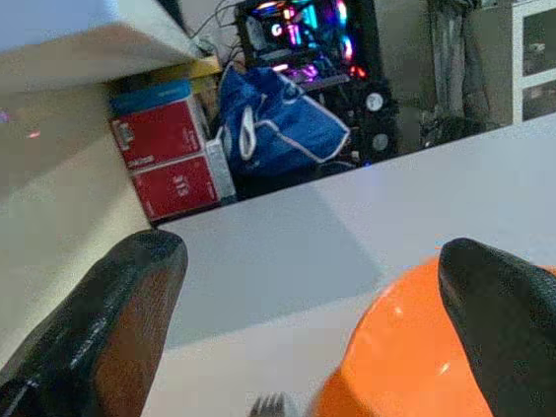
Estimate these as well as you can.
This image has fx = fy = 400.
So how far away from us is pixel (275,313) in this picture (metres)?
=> 0.413
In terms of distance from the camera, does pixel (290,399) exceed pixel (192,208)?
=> No.
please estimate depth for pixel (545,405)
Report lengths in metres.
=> 0.063
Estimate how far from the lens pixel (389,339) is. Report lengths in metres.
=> 0.266
